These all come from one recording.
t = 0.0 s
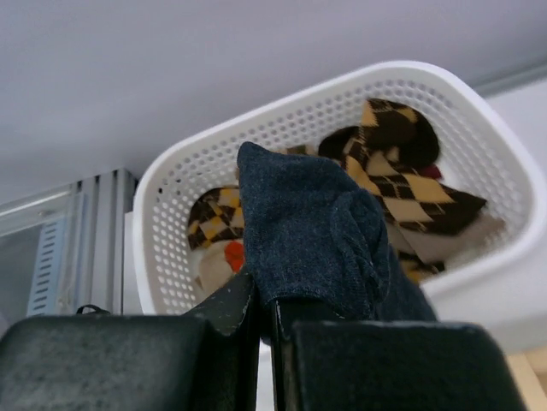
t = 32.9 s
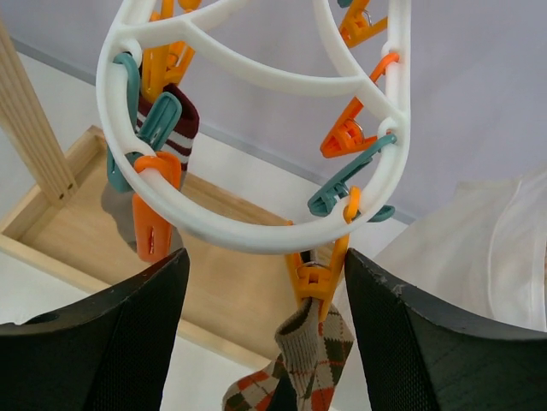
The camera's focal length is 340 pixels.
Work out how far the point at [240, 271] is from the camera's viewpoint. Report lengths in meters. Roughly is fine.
0.57 m or so.
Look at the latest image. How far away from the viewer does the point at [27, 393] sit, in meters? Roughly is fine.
Roughly 0.05 m.
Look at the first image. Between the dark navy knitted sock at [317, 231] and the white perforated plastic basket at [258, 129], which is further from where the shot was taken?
The white perforated plastic basket, I'd say.
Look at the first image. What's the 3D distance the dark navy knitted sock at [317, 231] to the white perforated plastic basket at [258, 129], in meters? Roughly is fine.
0.28 m or so.
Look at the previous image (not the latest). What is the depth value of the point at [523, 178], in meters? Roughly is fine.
Roughly 0.27 m.
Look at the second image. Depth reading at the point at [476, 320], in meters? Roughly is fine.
I'd say 0.08 m.
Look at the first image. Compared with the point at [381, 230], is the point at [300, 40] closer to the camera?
no
